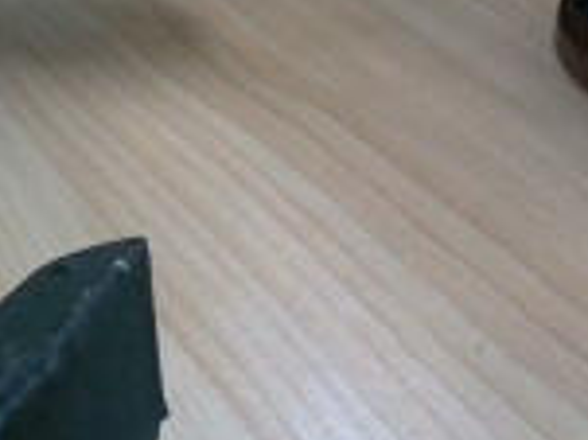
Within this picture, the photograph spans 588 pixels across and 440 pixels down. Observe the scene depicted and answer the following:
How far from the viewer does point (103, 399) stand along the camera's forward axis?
0.275ft

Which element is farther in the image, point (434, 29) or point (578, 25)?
point (434, 29)

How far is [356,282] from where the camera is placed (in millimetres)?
194

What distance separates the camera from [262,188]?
0.22m

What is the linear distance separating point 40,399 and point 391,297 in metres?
0.12

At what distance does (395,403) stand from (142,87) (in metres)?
0.14

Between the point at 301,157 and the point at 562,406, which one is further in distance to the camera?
the point at 301,157

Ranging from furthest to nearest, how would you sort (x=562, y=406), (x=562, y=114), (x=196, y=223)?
1. (x=562, y=114)
2. (x=196, y=223)
3. (x=562, y=406)

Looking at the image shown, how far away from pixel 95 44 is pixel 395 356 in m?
0.17

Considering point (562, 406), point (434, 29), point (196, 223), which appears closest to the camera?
point (562, 406)

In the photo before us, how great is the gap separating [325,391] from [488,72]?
132 mm

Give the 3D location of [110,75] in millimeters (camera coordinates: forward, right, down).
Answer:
(274, -55, -45)

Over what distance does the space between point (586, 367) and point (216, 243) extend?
92 mm

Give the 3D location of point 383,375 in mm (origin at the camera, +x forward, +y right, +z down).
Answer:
(172, 19, 32)

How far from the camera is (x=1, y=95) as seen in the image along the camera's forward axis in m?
0.27

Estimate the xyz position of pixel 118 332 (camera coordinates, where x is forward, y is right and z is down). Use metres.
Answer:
(0.088, -0.017, 0.011)

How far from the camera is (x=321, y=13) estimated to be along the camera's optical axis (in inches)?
11.69

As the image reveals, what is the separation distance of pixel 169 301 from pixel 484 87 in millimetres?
118

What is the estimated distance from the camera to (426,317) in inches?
7.23

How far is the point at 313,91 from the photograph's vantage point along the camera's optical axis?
259mm

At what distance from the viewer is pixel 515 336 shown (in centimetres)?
17.6

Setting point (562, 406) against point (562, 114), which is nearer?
point (562, 406)

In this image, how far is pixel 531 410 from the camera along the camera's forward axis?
0.16 m
